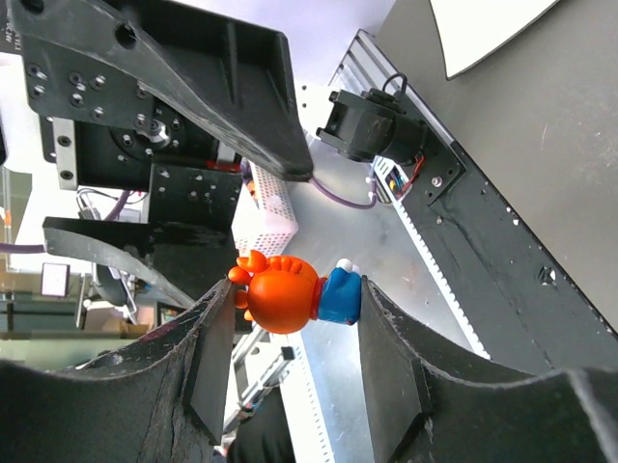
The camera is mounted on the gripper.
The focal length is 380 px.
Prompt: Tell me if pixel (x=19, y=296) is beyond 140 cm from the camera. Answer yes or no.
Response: yes

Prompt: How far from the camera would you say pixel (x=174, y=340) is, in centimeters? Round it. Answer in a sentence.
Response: The range from the camera to pixel (x=174, y=340) is 9 cm.

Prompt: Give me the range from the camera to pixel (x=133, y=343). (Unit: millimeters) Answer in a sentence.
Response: Along the camera's viewing axis, pixel (x=133, y=343) is 85 mm out.

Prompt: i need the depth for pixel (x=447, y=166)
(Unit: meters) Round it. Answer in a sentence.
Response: Pixel (x=447, y=166) lies at roughly 0.49 m from the camera.

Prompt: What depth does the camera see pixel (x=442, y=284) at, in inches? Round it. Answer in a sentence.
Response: In camera coordinates, pixel (x=442, y=284) has a depth of 19 in.

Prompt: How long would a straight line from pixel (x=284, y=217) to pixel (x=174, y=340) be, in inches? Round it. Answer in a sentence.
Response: The vector from pixel (x=284, y=217) to pixel (x=174, y=340) has a length of 29 in.

